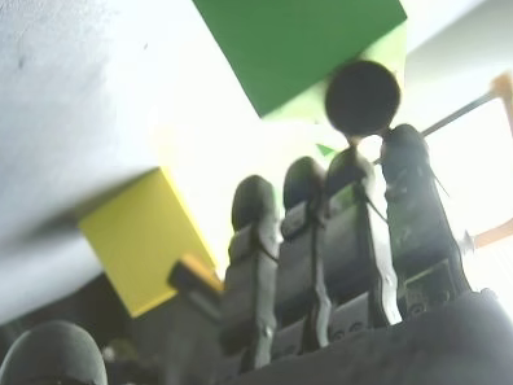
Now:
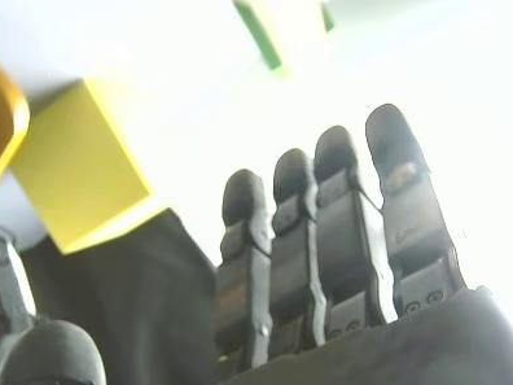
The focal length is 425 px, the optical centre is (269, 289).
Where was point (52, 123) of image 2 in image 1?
[129, 203]
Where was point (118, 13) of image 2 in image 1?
[200, 118]
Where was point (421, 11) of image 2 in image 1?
[448, 90]
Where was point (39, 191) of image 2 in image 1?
[113, 259]
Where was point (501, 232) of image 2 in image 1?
out of view
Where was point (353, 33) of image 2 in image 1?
hidden
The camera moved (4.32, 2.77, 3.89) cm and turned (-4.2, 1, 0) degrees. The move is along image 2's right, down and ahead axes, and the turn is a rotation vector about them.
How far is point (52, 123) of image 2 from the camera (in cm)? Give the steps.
Match in image 1: (129, 203)
Lens distortion: small
With the camera's turn undone = (129, 203) rotated by (4.2, -1, 0) degrees = (118, 169)
Disparity in x = 118 - 52 = 66 px
Pixels from centre = 118 - 269 = -151 px
Depth = (focal length × move right - pixels from centre × move ahead) / disparity = (425 × 4.32 - (-151) × 3.89) / 66 = (1836 - (-587.39)) / 66 = 2423.39 / 66 = 36.7 cm
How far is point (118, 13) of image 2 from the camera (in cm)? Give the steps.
Match in image 1: (200, 118)
Lens distortion: small
With the camera's turn undone = (200, 118) rotated by (4.2, -1, 0) degrees = (190, 80)
Disparity in x = 190 - 118 = 72 px
Pixels from centre = 190 - 269 = -79 px
Depth = (focal length × move right - pixels from centre × move ahead) / disparity = (425 × 4.32 - (-79) × 3.89) / 72 = (1836 - (-307.31)) / 72 = 2143.31 / 72 = 29.8 cm
